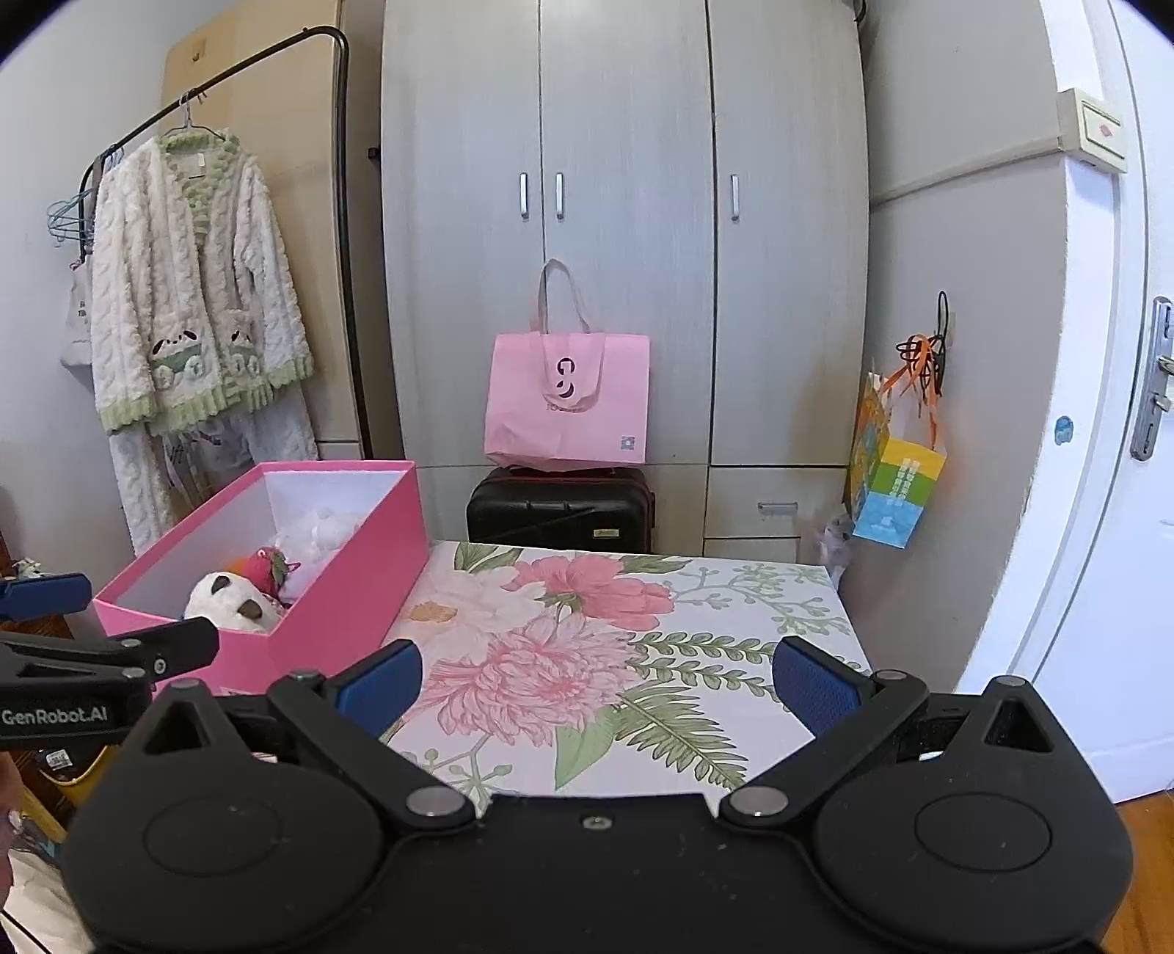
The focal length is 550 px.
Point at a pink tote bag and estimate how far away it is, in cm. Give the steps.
Position in the image: (569, 398)
Opposite edges: (492, 362), (648, 370)
Apparent size = √((648 − 492)² + (370 − 362)²) = 156 px
Real size ≈ 30.9 cm
Distance from the camera = focal length × real size ÷ apparent size = 550 × 30.9 ÷ 156 = 108.9 cm
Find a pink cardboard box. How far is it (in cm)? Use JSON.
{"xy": [340, 621], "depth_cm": 36.6}
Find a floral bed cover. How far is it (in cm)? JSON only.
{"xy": [577, 674], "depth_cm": 41.8}
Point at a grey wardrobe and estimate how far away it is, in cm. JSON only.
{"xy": [703, 200], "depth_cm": 95.1}
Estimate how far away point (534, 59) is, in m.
0.815
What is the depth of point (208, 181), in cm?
77.6
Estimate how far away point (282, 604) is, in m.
0.452
